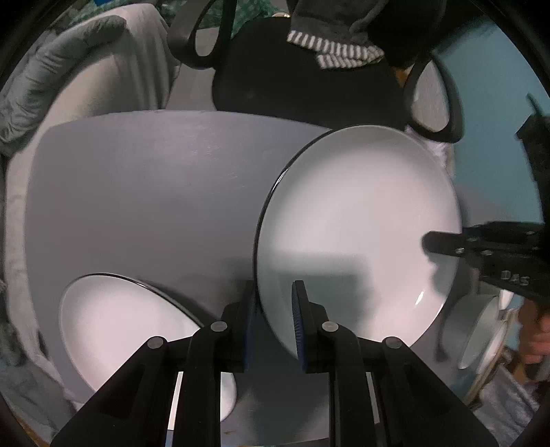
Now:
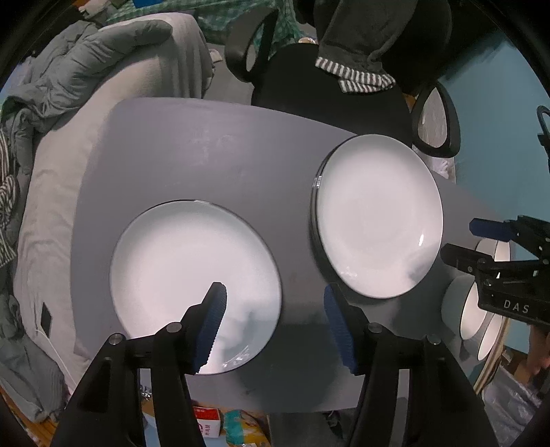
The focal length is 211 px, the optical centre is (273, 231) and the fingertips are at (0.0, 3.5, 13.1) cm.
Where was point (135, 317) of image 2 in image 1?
[91, 366]
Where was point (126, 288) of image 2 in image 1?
[78, 344]
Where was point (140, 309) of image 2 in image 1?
[94, 359]
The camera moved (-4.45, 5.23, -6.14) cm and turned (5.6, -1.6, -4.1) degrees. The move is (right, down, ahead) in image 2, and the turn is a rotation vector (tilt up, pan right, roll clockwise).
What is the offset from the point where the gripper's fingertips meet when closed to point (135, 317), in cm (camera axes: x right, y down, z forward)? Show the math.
In image 1: (91, 366)
Lens distortion: too large to triangulate
Depth ≈ 17.2 cm
Right of the camera ≈ -14.4 cm
Down from the camera ≈ 8.9 cm
Offset = (right, down, depth) − fingertips = (-14.4, 8.9, 17.2) − (0.0, 3.5, 13.1) = (-14.4, 5.4, 4.1) cm
Between the fingers? no
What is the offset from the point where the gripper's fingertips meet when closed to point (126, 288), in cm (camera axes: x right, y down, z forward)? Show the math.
In image 1: (78, 344)
Lens distortion: too large to triangulate
Depth ≈ 17.1 cm
Right of the camera ≈ -15.0 cm
Down from the camera ≈ 5.8 cm
Offset = (right, down, depth) − fingertips = (-15.0, 5.8, 17.1) − (0.0, 3.5, 13.1) = (-15.0, 2.3, 4.0) cm
Between the fingers? no
